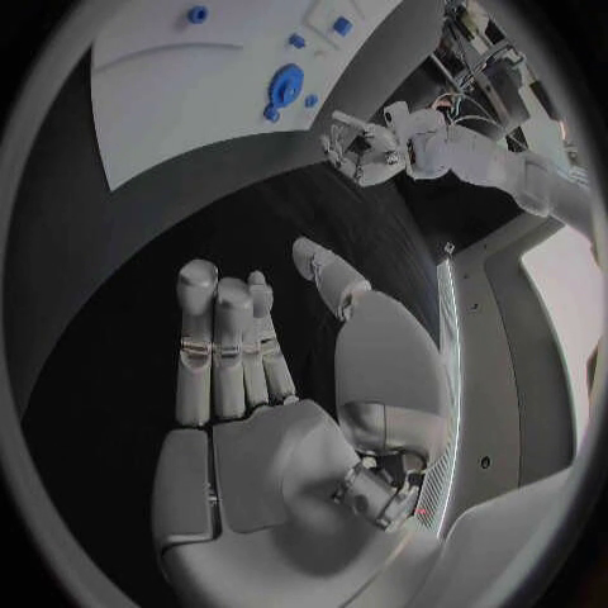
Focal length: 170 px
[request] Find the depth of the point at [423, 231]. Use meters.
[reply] ~2.530m.
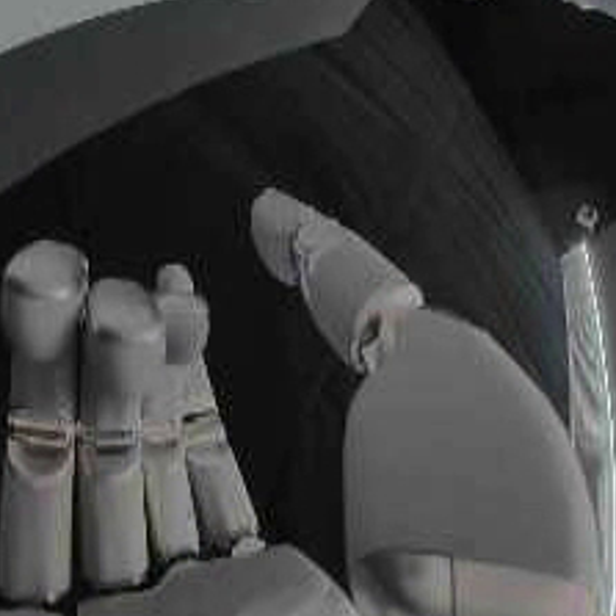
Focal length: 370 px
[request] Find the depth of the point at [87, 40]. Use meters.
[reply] ~0.204m.
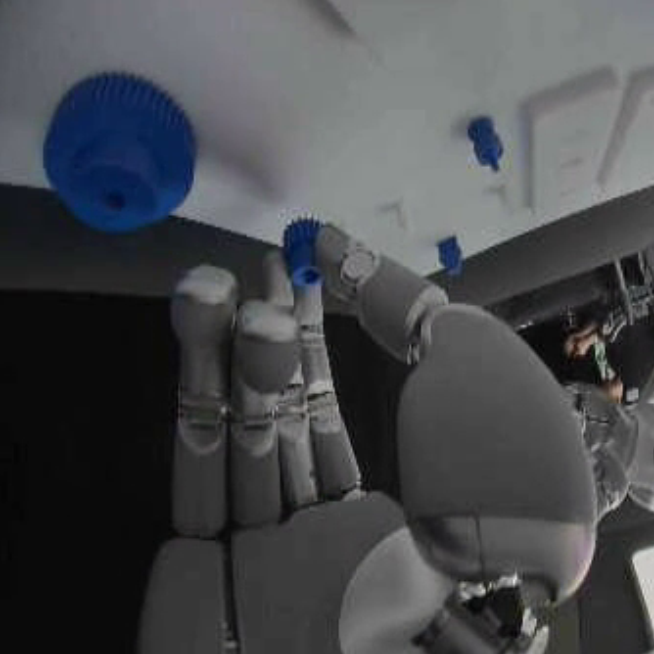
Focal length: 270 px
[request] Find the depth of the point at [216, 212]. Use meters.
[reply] ~0.134m.
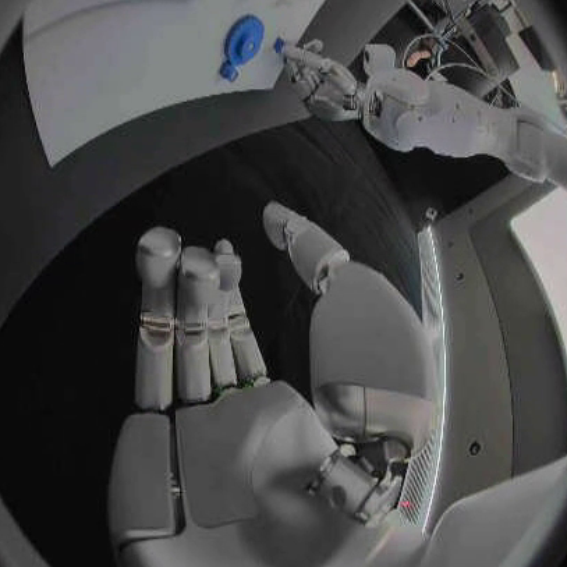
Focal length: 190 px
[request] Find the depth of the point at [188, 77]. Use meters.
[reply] ~0.150m.
